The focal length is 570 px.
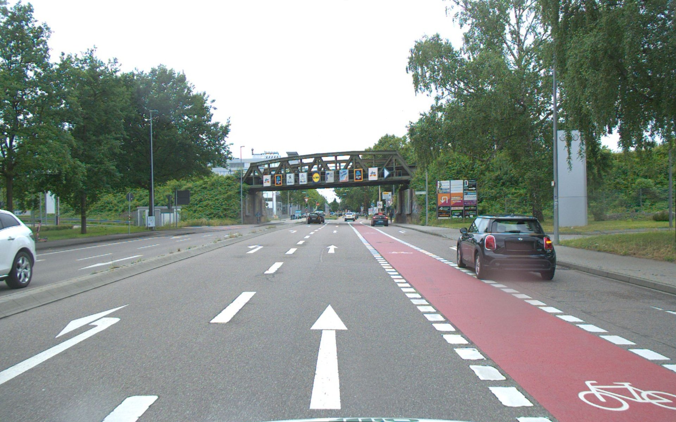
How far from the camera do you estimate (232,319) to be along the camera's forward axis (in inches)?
315

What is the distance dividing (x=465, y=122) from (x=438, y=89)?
5.29 meters

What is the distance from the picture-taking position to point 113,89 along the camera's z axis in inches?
1759

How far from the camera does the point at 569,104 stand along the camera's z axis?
59.9 ft

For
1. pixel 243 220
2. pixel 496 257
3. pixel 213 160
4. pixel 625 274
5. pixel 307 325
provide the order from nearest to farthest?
pixel 307 325, pixel 496 257, pixel 625 274, pixel 213 160, pixel 243 220

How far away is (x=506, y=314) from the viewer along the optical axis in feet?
28.0

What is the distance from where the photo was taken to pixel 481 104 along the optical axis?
36.5m

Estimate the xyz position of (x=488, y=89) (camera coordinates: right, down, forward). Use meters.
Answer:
(9.78, -7.60, 38.36)

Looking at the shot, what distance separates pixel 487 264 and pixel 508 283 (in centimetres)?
59

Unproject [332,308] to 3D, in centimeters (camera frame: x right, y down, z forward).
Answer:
(-18, 152, 890)

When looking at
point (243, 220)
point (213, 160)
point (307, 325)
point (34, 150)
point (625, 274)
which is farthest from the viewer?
point (243, 220)

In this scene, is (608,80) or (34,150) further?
(34,150)

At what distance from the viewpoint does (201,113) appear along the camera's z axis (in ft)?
173

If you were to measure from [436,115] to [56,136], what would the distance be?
79.8ft

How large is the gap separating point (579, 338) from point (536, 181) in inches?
1237

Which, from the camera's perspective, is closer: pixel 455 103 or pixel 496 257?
pixel 496 257

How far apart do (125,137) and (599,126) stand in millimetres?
39414

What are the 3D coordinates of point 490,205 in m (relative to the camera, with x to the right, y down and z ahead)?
(14.22, -0.21, 54.92)

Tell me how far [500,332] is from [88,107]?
43365 millimetres

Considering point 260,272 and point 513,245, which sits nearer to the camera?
point 513,245

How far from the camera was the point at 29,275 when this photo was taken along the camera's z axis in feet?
39.7

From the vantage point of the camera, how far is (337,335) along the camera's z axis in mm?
7059

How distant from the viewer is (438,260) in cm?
1778
